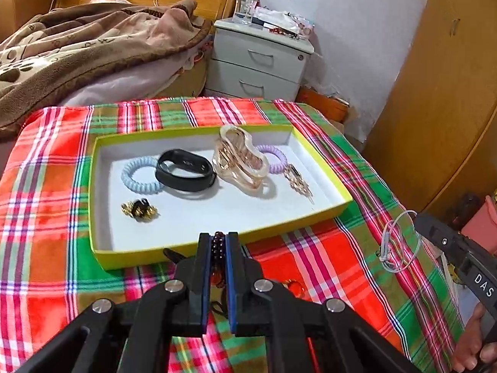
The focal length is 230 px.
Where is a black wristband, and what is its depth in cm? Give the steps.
Position in the image: (183, 160)
Endpoints: (157, 162), (214, 181)
Span in pixels = sqrt((214 - 157)^2 + (181 - 162)^2) = 60 px
Real span: about 6.9 cm
Distance from the camera = focal length * real span / span in pixels = 230 * 6.9 / 60 = 26.4 cm
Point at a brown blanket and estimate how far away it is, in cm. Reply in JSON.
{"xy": [63, 50], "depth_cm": 65.5}
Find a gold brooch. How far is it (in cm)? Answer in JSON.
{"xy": [139, 210], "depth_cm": 21.3}
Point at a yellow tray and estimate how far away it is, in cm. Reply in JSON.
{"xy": [122, 240], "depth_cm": 20.0}
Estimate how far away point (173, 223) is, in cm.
22.4
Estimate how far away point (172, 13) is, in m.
0.75
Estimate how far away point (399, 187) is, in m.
0.88
